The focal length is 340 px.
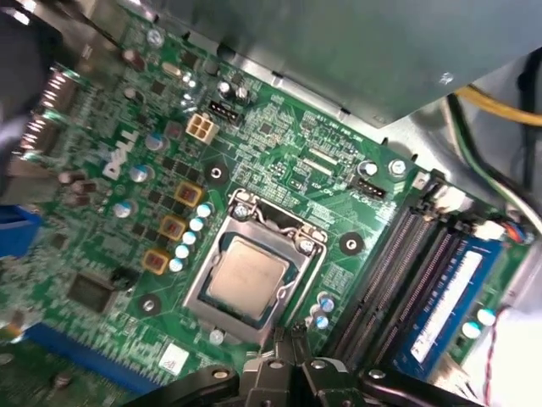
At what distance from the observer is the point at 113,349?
171mm

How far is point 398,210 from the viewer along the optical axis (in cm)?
16.5

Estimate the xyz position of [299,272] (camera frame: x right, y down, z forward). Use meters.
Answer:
(0.014, 0.032, 0.164)

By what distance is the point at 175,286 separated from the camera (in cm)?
16.9

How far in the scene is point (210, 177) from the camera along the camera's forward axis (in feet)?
0.542

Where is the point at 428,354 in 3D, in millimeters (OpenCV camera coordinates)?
(68, 64, 144)

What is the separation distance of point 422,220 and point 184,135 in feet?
0.402

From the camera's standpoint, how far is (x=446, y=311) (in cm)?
14.7

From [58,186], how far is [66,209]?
0.45 inches

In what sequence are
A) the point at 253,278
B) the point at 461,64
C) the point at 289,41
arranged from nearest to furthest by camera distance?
the point at 461,64
the point at 289,41
the point at 253,278

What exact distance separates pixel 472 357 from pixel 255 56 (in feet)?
0.623

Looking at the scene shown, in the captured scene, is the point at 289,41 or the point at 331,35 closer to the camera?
the point at 331,35

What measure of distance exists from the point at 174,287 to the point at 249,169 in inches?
2.76

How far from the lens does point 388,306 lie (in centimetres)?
16.6

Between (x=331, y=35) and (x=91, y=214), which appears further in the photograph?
(x=91, y=214)

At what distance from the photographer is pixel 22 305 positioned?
0.170 m

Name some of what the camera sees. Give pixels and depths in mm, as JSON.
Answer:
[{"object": "blue memory stick", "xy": [449, 298], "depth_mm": 149}, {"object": "green motherboard", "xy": [279, 136], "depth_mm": 164}, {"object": "cpu", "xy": [247, 276], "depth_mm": 163}]

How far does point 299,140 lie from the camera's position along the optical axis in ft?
0.539
